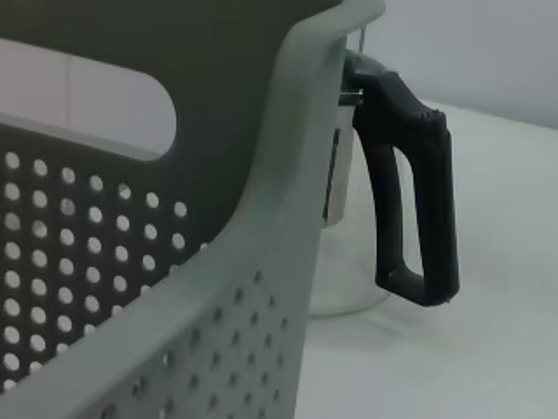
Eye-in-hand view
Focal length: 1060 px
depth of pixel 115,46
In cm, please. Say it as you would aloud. Thirty-two centimetres.
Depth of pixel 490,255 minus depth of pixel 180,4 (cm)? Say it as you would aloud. Thirty centimetres.
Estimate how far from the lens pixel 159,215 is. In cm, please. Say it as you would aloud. Thirty-two centimetres.
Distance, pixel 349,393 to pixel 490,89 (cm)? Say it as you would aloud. Forty-eight centimetres.
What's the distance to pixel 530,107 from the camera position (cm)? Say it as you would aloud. Eighty-six centimetres.
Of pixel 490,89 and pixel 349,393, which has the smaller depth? Pixel 349,393.
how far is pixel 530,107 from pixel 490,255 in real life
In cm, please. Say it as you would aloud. Thirty centimetres.
